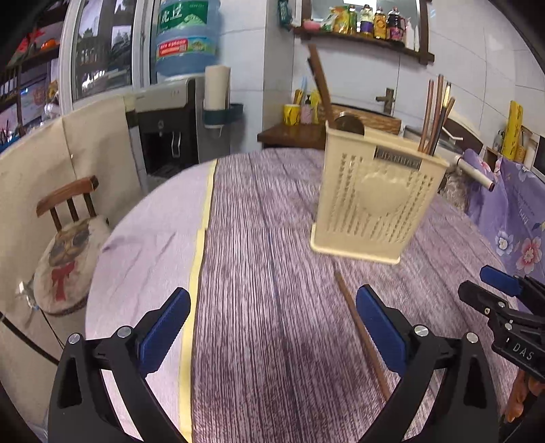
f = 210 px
Q1. Can you see whether the point at [368, 268] or the point at [313, 297] is farther from the camera?
A1. the point at [368, 268]

Q2. quick q: the point at [217, 134] farther from cam than the point at [347, 384]?
A2. yes

Q3. Can you tell how far the point at [374, 360] is from the camera? No need to be exact. Say it as you would aloud.
A3. one hundred fifty-four millimetres

Q4. Guess how far the point at [230, 352] is from the lens. No need to be exact. Say it as you would aloud.
A4. one hundred sixty-two millimetres

Q5. I want to know how far the point at [329, 197] is from the camera. No need to be exact. Say it as you would aloud.
A5. two hundred eighteen millimetres

